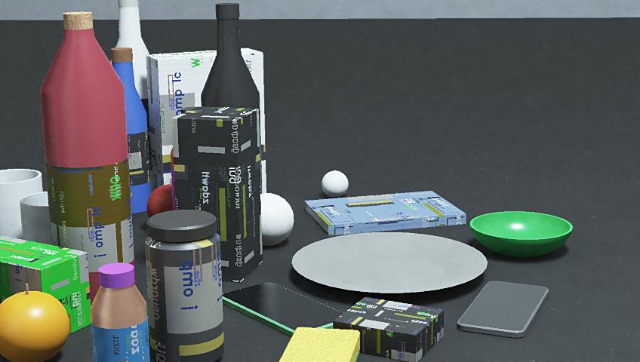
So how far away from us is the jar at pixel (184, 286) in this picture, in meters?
~0.95 m

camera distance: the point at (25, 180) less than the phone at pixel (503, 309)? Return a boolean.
False

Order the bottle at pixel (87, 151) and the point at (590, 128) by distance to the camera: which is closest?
The bottle at pixel (87, 151)

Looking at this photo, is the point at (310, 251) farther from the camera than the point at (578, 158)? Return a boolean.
False

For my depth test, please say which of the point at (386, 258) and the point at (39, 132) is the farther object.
The point at (39, 132)

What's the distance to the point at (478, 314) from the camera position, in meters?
~1.08 m

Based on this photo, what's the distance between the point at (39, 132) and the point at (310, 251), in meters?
~1.01 m

